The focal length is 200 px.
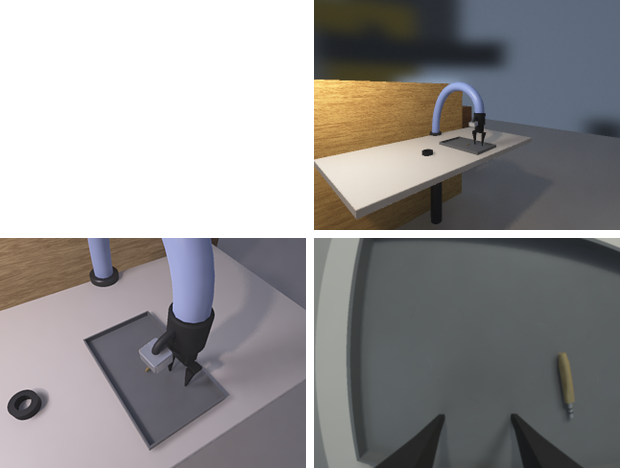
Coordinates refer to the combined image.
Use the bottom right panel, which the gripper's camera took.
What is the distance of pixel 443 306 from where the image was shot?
0.421 feet

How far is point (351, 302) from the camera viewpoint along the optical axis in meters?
0.12

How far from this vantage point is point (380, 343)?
13.4cm

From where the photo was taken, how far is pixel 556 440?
0.14m

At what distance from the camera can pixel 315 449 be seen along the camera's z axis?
0.98 m

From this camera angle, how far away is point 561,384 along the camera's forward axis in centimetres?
13.3

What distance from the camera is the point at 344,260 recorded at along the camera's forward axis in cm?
12.9
